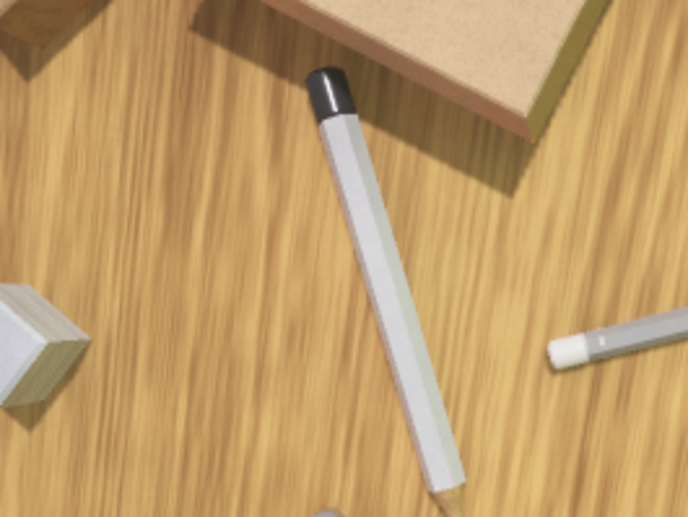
Can you tell how far the cube at (11, 344) is from the camera? No need to be exact. Tell me briefly. Answer: Around 251 mm.
In this picture, how far from the camera is the spot at pixel (484, 162)? No need to be exact. Tell me briefly. Answer: Approximately 245 mm.
How far into the scene is the spot at pixel (395, 474), counting from the camera? No need to be exact. Tell me briefly. Answer: Maybe 247 mm.
If you stretched a string from the cube at (11, 344) straight to the spot at pixel (403, 248), how long would it be? No need to be exact. Answer in a sentence. Answer: I'd say 104 mm.
From where this photo was taken, how far away is the spot at pixel (403, 248)? No need to be exact. Tell me briefly. Answer: Roughly 249 mm.
Depth reading at the spot at pixel (289, 149)? No need to be exact. Answer in a sentence. Answer: It's 258 mm away.
